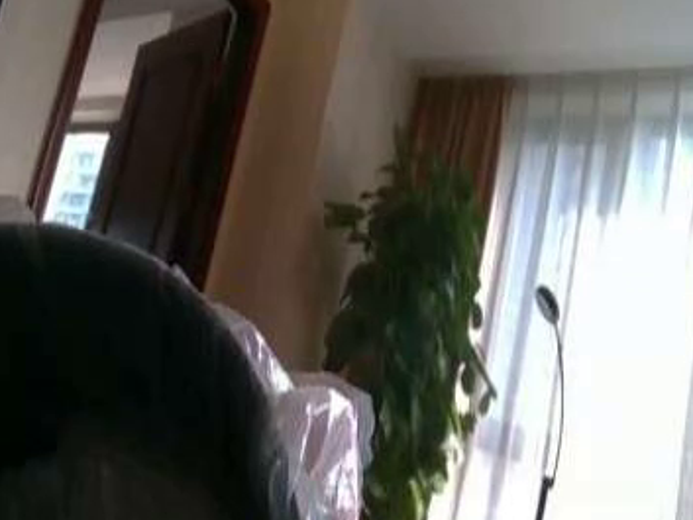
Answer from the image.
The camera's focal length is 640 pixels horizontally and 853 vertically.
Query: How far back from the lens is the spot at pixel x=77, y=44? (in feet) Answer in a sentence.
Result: The distance from the camera to the spot at pixel x=77, y=44 is 7.0ft.
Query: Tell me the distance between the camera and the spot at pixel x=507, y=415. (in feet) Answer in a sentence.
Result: The distance from the camera to the spot at pixel x=507, y=415 is 10.6ft.
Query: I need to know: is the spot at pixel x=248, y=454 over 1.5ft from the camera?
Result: No
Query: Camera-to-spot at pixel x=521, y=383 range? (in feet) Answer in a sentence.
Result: In camera coordinates, the spot at pixel x=521, y=383 has a depth of 10.7ft.
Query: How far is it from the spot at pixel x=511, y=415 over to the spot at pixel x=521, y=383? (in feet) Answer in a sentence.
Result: The distance from the spot at pixel x=511, y=415 to the spot at pixel x=521, y=383 is 0.4ft.
